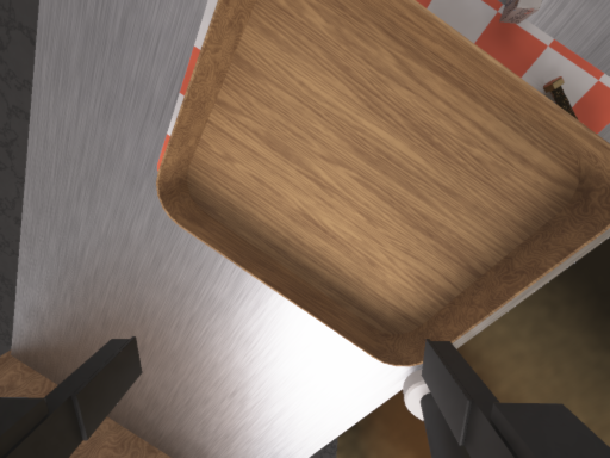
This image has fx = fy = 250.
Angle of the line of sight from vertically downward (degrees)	24
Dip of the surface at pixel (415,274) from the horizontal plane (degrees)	0
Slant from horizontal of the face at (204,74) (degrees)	90
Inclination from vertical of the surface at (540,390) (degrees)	0
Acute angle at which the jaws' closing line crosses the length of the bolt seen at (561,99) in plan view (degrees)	52
